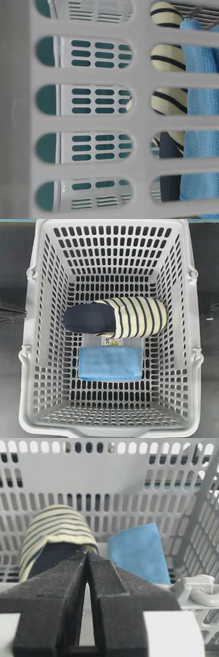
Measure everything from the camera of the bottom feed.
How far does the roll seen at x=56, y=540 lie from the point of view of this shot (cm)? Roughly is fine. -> About 41 cm.
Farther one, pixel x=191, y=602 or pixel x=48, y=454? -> Pixel x=48, y=454.
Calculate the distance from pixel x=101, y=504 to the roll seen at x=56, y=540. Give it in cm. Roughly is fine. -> About 14 cm.
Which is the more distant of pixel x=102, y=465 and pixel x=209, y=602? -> Pixel x=102, y=465.
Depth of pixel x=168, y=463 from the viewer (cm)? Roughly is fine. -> About 47 cm.
